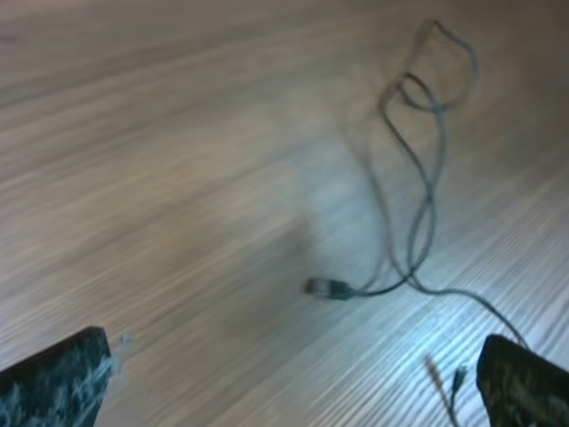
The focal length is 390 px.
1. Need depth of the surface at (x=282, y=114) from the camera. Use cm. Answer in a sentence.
As far as I can tell, the surface at (x=282, y=114) is 31.1cm from the camera.
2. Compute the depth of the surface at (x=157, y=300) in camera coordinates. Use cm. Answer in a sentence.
Looking through the camera, the surface at (x=157, y=300) is about 25.1cm away.
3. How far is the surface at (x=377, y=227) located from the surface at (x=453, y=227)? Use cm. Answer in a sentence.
The surface at (x=453, y=227) lies at a distance from the surface at (x=377, y=227) of about 9.2cm.
